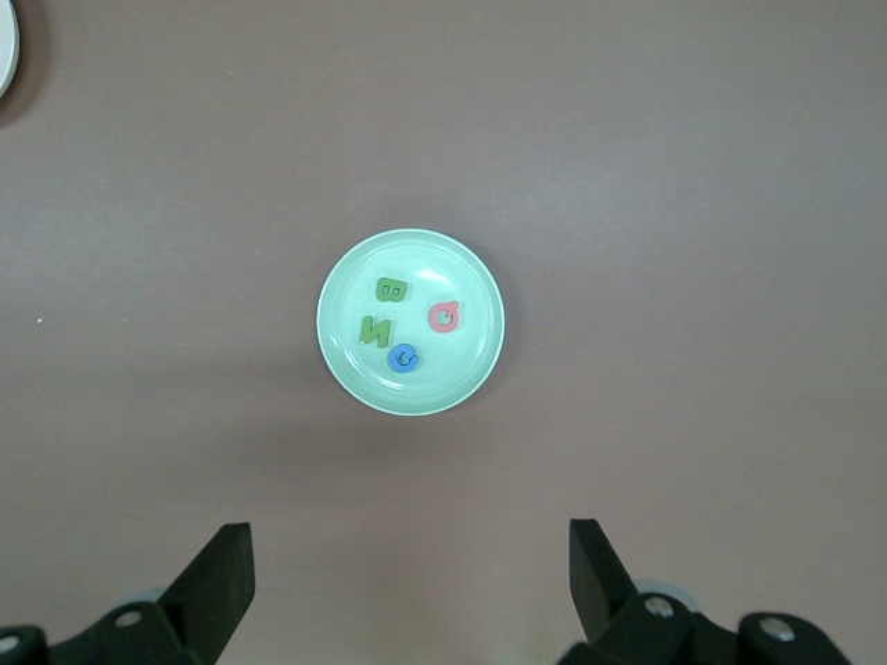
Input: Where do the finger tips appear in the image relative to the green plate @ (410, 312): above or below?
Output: The finger tips appear below the green plate @ (410, 312) in the image.
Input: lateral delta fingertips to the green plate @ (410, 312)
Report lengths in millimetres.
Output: Estimate: 24 millimetres left.
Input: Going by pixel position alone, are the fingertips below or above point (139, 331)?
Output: In the shot, the fingertips are below point (139, 331).
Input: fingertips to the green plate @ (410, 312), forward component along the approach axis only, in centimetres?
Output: 43 centimetres.
